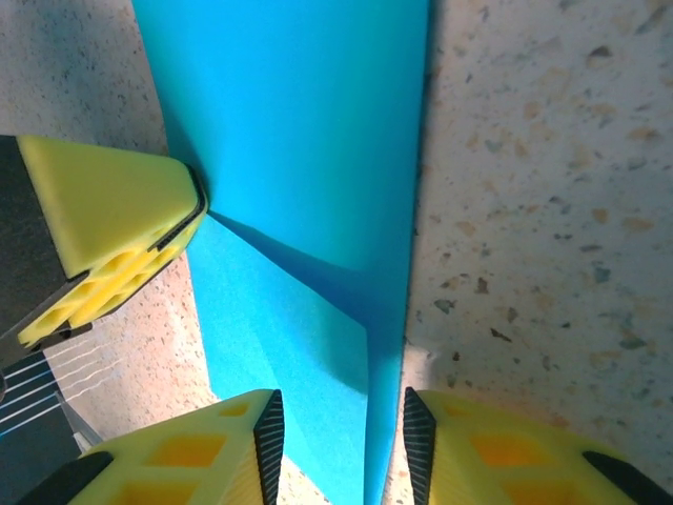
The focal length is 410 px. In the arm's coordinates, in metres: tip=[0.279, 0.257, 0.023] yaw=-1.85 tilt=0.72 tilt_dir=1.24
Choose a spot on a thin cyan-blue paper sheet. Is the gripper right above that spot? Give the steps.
Thin cyan-blue paper sheet: at (290, 99)
Where the gripper would land: (381, 377)
Offset right in the picture ≈ -0.026 m
Offset up in the picture ≈ 0.064 m
Picture right, in the arm's axes = (cos(yaw), sin(yaw)) = (cos(-1.85), sin(-1.85)) = (-0.276, -0.961)
Picture up, in the arm's axes = (-sin(yaw), cos(yaw)) = (0.961, -0.276)
Move = offset right × picture right + offset up × picture up = -0.026 × (-0.276, -0.961) + 0.064 × (0.961, -0.276) = (0.069, 0.007) m
Target = tip + move = (0.279, 0.257) + (0.069, 0.007) = (0.348, 0.264) m
Length of the move = √(0.069² + 0.007²) = 0.069 m
Lined up (within 0.02 m)? 0.069 ≥ 0.02, so no
